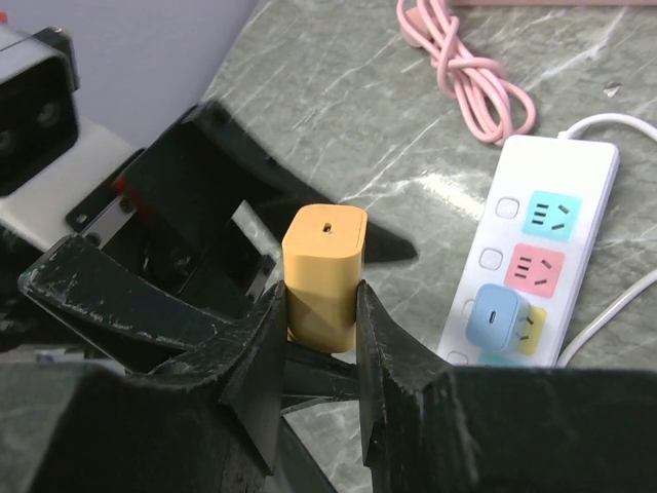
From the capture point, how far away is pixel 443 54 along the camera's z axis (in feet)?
1.143

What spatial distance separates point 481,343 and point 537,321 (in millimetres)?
53

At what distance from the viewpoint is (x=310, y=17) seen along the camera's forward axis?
1.748ft

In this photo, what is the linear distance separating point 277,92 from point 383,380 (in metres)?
0.526

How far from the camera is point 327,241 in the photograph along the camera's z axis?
0.138 metres

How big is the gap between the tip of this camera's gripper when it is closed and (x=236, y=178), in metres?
0.079

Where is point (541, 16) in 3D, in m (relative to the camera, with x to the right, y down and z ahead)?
(0.185, -0.205, 0.360)

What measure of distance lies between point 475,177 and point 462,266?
0.267 feet

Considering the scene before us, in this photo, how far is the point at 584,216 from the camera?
280 millimetres

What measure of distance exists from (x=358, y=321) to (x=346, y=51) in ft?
1.448

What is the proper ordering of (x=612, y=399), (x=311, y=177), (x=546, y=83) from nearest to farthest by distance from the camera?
(x=612, y=399)
(x=546, y=83)
(x=311, y=177)

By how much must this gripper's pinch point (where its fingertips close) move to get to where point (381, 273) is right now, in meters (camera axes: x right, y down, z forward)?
(0.049, 0.010, 0.243)

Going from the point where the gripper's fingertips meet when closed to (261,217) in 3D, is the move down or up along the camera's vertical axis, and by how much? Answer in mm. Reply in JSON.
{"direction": "up", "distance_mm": 33}

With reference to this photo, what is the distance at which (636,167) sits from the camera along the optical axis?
0.295m

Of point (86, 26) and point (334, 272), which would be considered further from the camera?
point (86, 26)

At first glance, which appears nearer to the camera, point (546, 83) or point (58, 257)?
point (58, 257)

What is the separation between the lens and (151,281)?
176mm

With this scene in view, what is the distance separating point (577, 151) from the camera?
292 mm

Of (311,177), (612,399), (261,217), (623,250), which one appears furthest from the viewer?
(311,177)

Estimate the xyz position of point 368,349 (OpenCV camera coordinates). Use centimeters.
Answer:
(0.7, 2.4, 9.2)

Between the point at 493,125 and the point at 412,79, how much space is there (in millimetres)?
116

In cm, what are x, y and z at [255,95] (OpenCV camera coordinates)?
(-11.3, -20.8, 56.0)

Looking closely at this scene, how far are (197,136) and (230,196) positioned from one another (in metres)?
0.032

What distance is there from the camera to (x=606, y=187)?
27.8 centimetres

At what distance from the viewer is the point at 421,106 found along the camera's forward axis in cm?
40.8

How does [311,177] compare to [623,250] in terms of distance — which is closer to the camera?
[623,250]

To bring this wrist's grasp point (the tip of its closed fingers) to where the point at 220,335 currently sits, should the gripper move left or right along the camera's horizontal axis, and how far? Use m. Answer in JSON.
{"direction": "left", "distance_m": 0.023}
